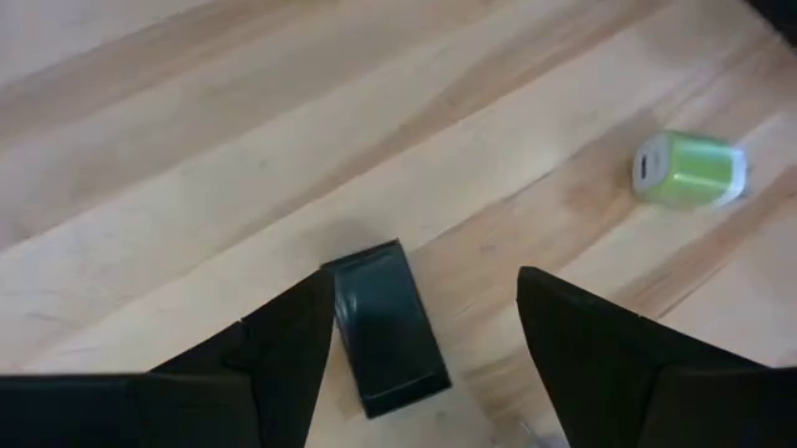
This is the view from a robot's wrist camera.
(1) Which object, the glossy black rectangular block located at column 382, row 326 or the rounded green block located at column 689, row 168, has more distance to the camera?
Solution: rounded green block
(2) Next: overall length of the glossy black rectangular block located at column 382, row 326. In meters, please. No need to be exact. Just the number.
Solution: 0.06
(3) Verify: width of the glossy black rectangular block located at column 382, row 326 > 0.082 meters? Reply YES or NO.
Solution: NO
